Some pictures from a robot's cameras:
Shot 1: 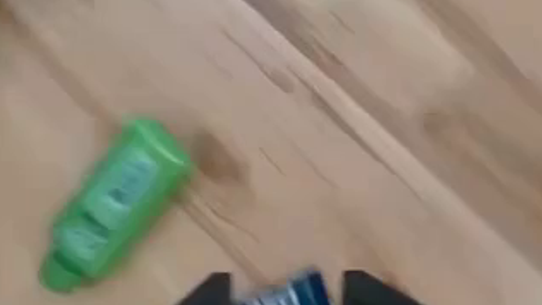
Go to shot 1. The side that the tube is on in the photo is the left.
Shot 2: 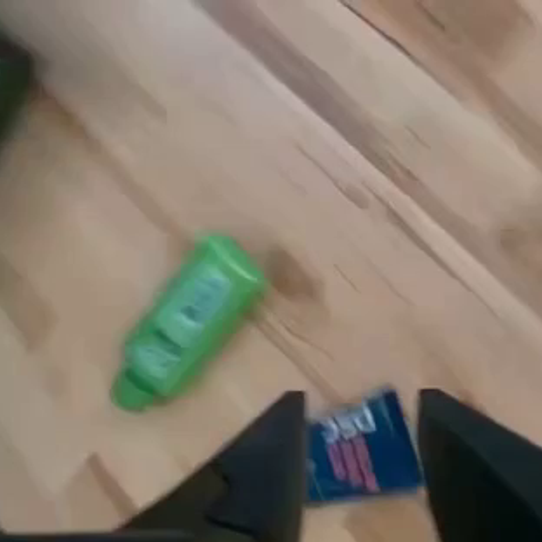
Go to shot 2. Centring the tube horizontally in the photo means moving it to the right.
